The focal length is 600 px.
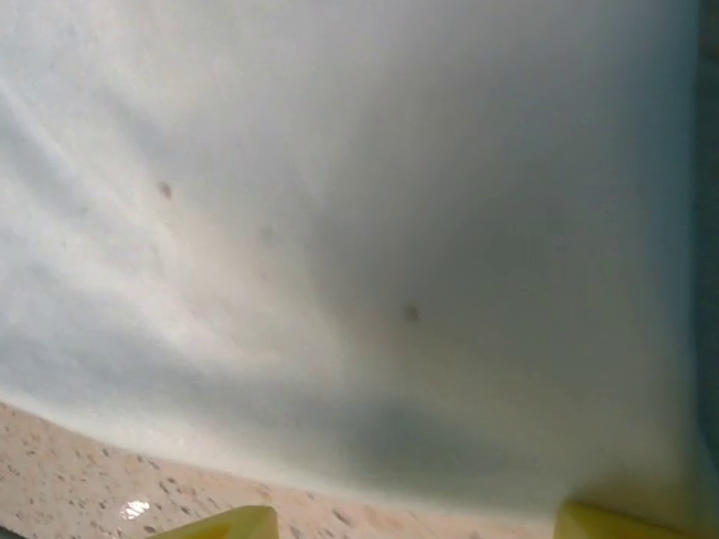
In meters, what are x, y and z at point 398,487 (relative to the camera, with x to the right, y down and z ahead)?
(0.007, 0.041, 0.109)

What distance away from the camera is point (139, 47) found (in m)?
0.114

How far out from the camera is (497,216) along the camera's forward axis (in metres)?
0.083

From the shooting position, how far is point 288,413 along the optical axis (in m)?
0.121

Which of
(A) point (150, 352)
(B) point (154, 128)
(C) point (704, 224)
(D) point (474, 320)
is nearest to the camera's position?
(C) point (704, 224)

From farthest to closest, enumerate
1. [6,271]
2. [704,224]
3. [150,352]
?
[6,271], [150,352], [704,224]

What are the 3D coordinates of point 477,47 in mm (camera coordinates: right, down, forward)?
(15, -28, 78)

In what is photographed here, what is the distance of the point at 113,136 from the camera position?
0.125 meters

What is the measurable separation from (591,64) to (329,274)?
5.3cm

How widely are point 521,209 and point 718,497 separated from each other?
48mm

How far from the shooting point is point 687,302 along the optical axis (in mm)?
71

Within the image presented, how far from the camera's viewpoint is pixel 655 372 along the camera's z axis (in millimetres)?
76

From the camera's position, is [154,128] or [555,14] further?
[154,128]

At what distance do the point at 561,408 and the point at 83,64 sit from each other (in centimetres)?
11.0

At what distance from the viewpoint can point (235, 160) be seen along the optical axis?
10.8 centimetres

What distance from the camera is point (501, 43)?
0.076m

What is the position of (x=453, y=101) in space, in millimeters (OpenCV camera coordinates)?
(13, -23, 82)

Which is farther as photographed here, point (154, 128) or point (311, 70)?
point (154, 128)

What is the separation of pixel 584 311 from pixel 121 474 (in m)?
0.146

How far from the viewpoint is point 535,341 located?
0.085m

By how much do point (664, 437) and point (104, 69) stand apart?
11.8 centimetres

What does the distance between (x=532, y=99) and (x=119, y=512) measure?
17.1cm

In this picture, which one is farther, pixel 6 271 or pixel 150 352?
pixel 6 271
